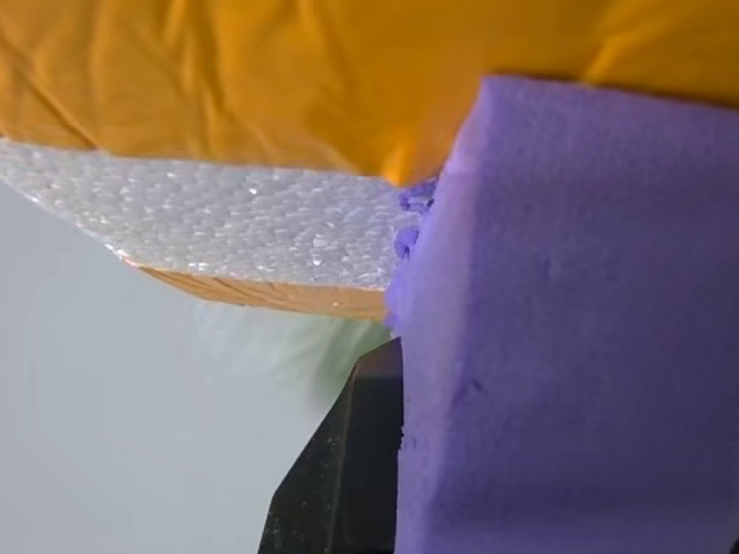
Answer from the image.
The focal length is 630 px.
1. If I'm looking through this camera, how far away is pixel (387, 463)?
About 6.6 cm
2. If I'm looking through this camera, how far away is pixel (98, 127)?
About 7.0 cm
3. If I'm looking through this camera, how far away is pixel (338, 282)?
About 11.1 cm
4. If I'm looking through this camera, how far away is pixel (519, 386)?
About 5.0 cm
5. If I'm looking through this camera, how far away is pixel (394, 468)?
About 6.6 cm
